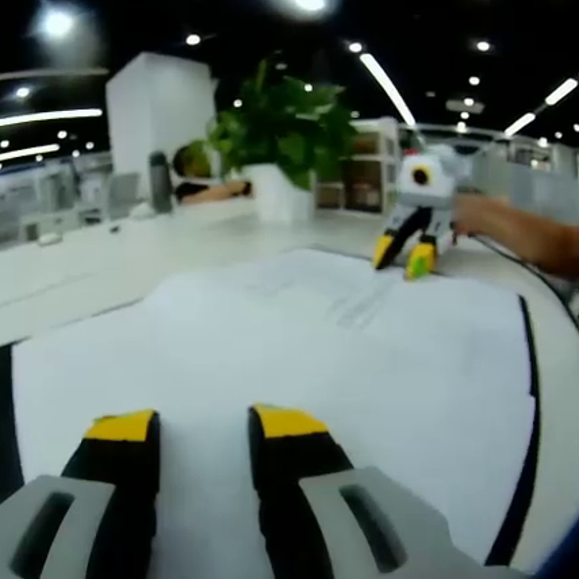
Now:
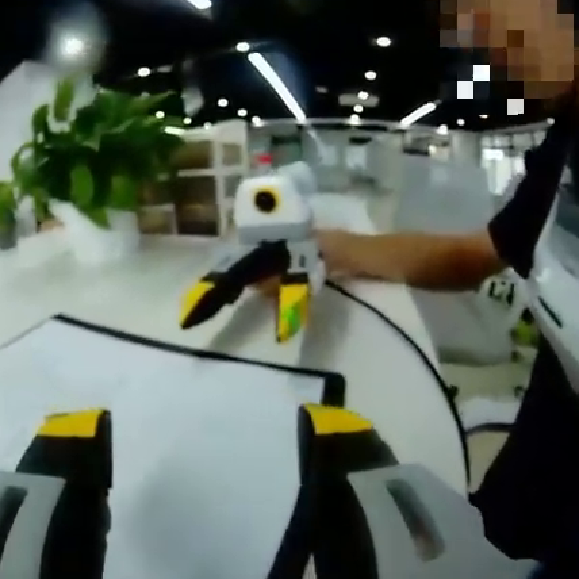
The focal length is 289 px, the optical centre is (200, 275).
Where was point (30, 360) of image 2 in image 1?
[292, 267]
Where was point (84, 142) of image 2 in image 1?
[298, 115]
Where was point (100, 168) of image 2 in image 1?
[309, 139]
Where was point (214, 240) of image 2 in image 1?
[377, 216]
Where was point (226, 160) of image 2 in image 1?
[387, 149]
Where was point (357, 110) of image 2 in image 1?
[464, 117]
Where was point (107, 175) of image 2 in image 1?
[312, 146]
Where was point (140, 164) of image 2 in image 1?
[337, 141]
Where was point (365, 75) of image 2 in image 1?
[470, 80]
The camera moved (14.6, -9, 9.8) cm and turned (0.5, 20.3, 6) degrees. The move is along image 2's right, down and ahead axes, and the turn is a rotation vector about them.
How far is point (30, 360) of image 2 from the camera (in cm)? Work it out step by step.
Match in image 1: (292, 267)
Lens distortion: too large to triangulate
Depth by eye ≈ 22.8 cm
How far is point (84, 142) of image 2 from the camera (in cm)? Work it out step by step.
Match in image 1: (298, 115)
Lens distortion: too large to triangulate
Depth by eye ≈ 35.2 cm
